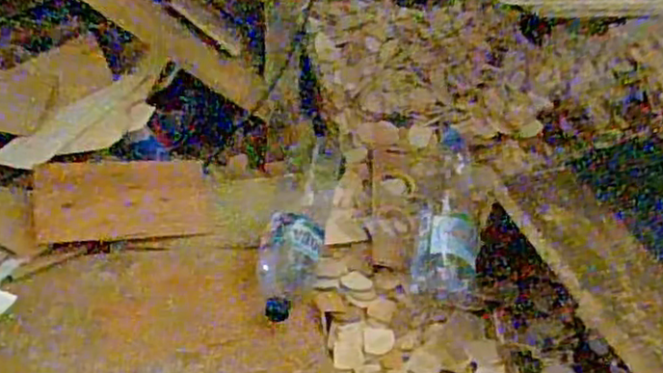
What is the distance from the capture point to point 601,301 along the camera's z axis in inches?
28.52

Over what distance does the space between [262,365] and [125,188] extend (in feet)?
1.214

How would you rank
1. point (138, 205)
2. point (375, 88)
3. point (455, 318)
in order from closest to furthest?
point (455, 318) → point (138, 205) → point (375, 88)

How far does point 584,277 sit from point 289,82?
21.28 inches

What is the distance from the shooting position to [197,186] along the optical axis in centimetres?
106.4

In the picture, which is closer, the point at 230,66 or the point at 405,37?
the point at 230,66

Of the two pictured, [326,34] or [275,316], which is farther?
[326,34]

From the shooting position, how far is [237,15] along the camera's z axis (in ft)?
3.510

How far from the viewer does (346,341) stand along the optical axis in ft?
2.926

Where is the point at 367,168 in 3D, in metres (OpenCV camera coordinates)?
(0.059, -0.030, 1.099)

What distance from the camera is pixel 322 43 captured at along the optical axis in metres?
1.185

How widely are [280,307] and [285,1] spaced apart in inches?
18.31

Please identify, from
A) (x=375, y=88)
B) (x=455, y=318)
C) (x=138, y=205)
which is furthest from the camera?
(x=375, y=88)

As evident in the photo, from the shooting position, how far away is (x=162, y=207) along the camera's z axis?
1044mm

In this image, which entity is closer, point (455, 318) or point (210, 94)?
point (455, 318)

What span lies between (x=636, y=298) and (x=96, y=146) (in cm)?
78.8

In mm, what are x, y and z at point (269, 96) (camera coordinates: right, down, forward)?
(-98, -141, 1071)

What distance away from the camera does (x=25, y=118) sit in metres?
1.069

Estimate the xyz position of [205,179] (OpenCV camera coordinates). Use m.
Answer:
(-0.198, -0.011, 1.068)

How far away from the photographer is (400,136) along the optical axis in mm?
1135

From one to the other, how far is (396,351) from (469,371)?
0.096 m

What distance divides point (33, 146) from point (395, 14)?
64.6cm

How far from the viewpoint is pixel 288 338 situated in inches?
35.18
